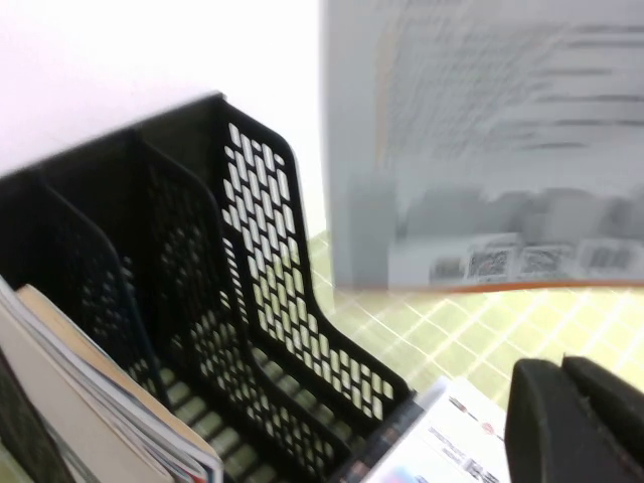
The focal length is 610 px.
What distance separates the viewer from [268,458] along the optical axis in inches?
22.81

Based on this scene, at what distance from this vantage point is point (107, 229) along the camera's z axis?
0.48 metres

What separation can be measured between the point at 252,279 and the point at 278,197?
119 mm

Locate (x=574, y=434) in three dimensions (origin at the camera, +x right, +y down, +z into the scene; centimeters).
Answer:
(3.4, 2.6, 8.4)

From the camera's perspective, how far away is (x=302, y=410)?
530mm

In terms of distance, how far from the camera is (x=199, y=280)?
1.651 feet

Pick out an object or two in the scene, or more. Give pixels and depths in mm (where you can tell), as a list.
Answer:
- holder (253, 303): 612 mm
- book (483, 151)
- magazine (443, 443): 496 mm

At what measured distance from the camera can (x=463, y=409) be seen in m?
0.52

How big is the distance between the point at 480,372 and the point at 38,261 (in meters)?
0.46

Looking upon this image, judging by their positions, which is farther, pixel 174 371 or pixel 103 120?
pixel 174 371

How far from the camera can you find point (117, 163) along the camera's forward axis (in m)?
0.45

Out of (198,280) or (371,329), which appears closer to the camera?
(198,280)

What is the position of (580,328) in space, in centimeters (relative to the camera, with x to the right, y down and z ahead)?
(32.1, 10.2, 77.4)

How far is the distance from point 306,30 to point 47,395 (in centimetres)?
39.4

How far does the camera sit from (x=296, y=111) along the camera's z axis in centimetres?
62.8

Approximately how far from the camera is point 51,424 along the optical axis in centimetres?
36.6

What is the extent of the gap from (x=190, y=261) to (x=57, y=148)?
129 mm

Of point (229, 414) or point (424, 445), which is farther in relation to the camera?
point (229, 414)
